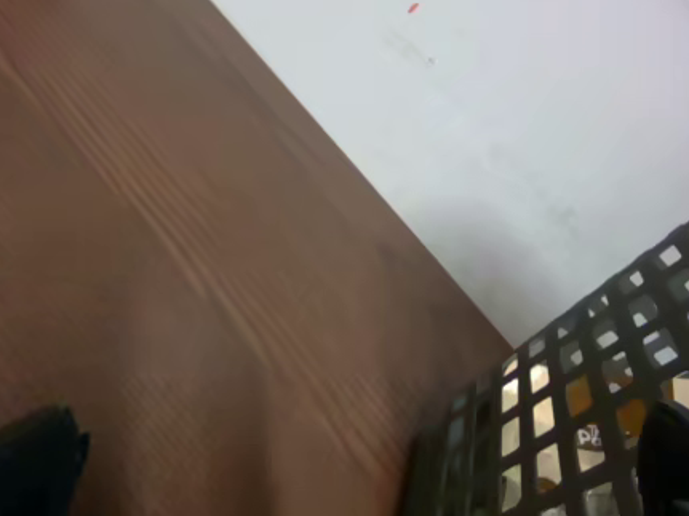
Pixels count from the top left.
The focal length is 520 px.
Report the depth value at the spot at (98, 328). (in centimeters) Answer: I'd estimate 26.1 cm.
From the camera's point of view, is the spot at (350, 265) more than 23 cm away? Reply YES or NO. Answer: YES.
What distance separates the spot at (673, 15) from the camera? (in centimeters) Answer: About 49.6 cm from the camera.
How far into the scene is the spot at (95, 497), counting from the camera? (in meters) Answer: I'd say 0.213 m.
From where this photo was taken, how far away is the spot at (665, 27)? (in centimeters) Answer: 50.1 cm.
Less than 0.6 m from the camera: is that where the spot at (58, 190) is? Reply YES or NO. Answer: YES.
